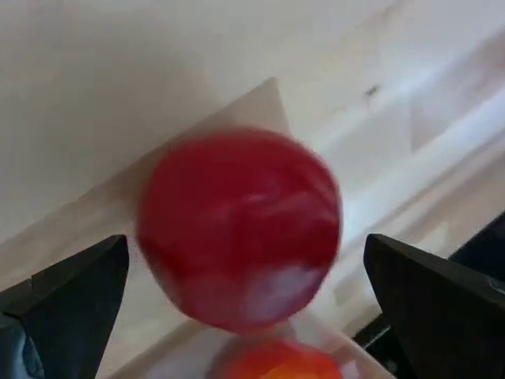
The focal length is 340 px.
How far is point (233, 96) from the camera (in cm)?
12.8
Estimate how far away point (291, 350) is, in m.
0.183
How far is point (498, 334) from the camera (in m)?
0.062
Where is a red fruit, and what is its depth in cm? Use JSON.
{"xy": [239, 212], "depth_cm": 9.1}
